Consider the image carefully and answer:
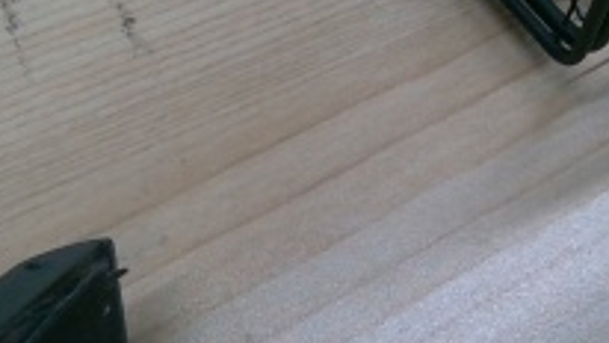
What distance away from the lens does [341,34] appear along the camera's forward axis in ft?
0.44

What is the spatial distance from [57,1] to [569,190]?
0.366ft

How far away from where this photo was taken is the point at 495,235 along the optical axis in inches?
4.21

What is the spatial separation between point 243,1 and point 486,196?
0.07m

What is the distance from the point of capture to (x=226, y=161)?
120 mm

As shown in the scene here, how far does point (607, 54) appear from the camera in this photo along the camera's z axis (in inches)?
4.90

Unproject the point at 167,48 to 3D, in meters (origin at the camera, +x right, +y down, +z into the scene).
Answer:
(-0.027, -0.024, 0.135)

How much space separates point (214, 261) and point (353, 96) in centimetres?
4.2

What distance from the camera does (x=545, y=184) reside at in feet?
0.36

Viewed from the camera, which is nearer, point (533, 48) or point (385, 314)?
point (385, 314)

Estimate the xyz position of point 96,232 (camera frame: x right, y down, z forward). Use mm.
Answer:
(-36, 11, 115)

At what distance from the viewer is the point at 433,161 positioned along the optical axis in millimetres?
116

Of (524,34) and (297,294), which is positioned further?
(524,34)

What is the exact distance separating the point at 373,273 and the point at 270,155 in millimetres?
30

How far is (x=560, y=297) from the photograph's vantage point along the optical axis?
0.329 feet

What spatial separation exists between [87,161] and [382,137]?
0.179 ft

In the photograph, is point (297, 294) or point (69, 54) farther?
point (69, 54)

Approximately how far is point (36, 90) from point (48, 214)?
0.03 metres

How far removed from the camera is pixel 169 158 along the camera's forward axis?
0.12m

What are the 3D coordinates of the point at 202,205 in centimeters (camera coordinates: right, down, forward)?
(-1.8, 0.6, 11.6)

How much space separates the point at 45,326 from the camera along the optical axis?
0.07 meters
